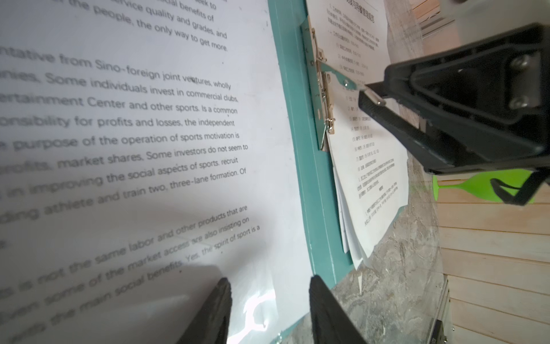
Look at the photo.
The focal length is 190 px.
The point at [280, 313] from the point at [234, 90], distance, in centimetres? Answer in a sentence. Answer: The distance separating the point at [280, 313] and the point at [234, 90] is roughly 12.9 centimetres.
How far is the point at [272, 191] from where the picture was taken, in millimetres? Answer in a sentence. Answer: The camera sees the point at [272, 191] at a depth of 123 millimetres.
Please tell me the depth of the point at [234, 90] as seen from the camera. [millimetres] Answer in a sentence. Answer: From the viewpoint of this photo, the point at [234, 90] is 109 millimetres away.
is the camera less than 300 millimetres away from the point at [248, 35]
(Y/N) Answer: Y
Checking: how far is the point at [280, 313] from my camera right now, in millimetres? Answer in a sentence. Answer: From the lens, the point at [280, 313] is about 120 millimetres away.
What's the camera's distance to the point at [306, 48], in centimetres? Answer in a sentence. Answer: In camera coordinates, the point at [306, 48] has a depth of 15.6 centimetres.
